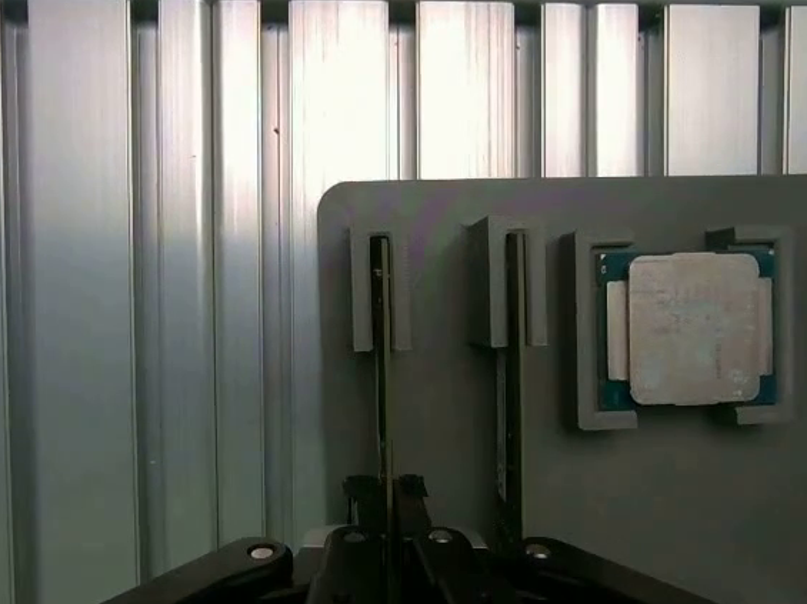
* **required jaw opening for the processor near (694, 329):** 5 centimeters
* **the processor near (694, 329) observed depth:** 16 centimeters
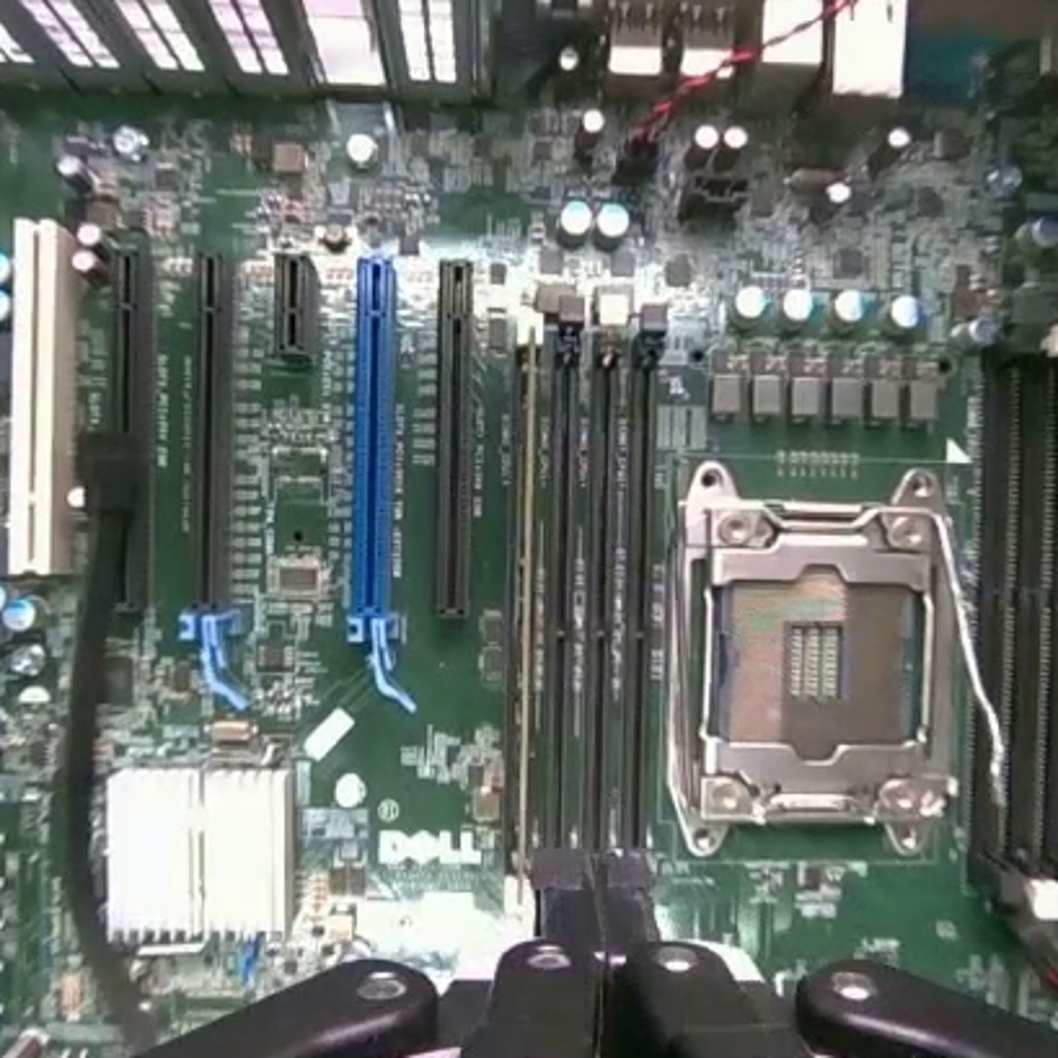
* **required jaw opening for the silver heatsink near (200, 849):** 5 centimeters
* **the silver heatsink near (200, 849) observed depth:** 26 centimeters
